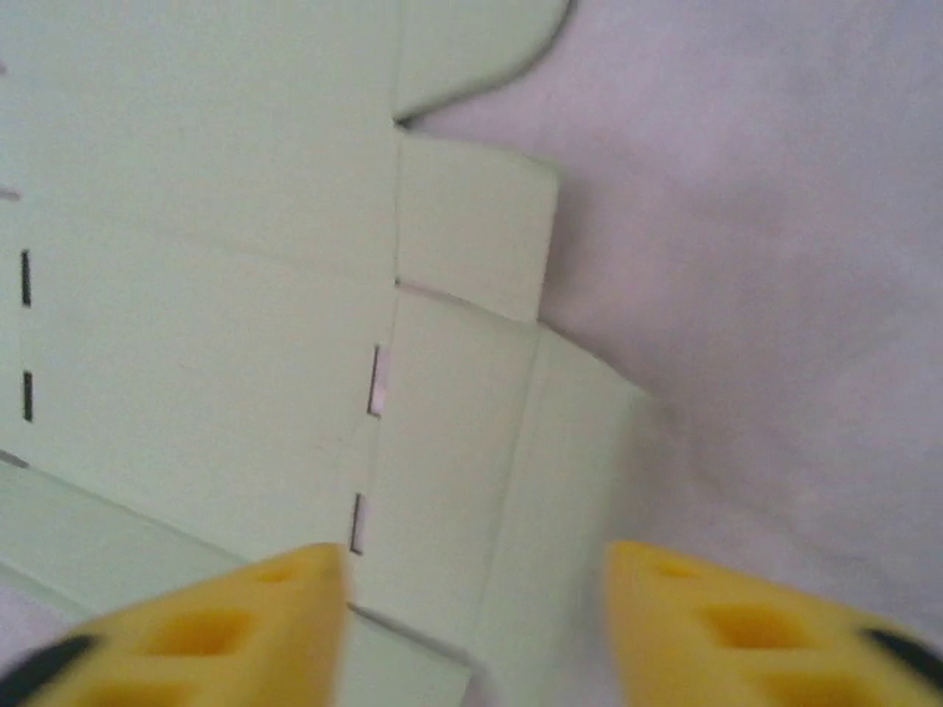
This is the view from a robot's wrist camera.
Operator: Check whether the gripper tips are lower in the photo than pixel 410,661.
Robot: no
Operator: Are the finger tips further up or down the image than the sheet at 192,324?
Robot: down
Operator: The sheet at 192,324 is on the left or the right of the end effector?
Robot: left
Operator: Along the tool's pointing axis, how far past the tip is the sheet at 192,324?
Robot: 0.102 m
